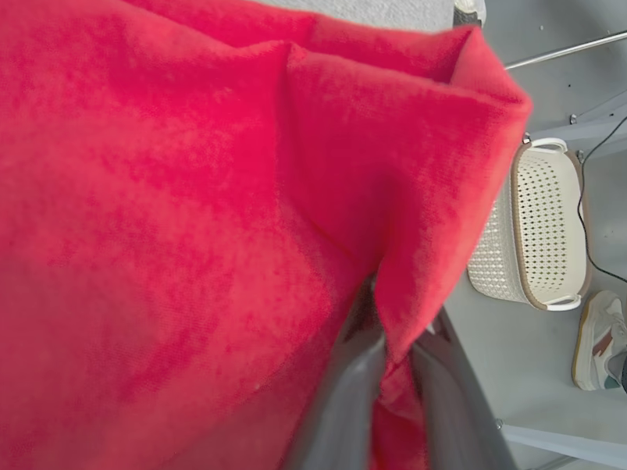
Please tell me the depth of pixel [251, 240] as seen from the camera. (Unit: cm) approximately 11.3 cm
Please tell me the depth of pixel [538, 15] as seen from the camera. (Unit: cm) approximately 105.7 cm
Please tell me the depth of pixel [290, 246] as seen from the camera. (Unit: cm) approximately 11.2 cm
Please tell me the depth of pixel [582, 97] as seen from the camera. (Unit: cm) approximately 109.6 cm
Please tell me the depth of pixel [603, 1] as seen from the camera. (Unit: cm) approximately 120.8 cm
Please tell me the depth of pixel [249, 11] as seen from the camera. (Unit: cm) approximately 11.3 cm
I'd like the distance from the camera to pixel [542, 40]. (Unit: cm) approximately 105.2 cm
